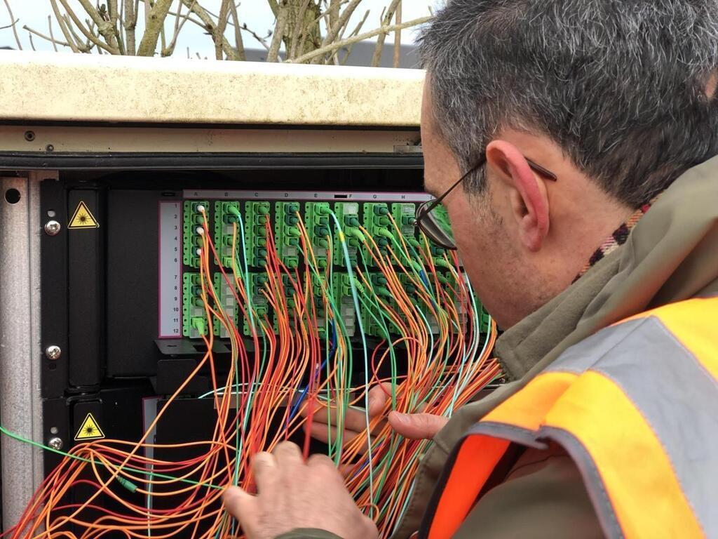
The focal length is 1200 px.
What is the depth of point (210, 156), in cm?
136.3
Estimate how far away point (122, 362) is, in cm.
146.6
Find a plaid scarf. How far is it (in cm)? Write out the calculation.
Pixel: (616, 238)
Opposite edges: (573, 281), (657, 197)
Apparent span = √((657 − 573)² + (281 − 197)²) = 119 px
Physical span ≈ 10.9 cm
Depth = focal length × physical span / apparent span = 1200 × 10.9 / 119 = 109.9 cm
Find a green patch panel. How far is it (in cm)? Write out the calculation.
Pixel: (294, 255)
Opposite edges: (184, 260), (443, 253)
Apparent span = √((443 − 184)² + (260 − 253)²) = 259 px
Physical span ≈ 31.8 cm
Depth = focal length × physical span / apparent span = 1200 × 31.8 / 259 = 147.3 cm
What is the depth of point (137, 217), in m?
1.451
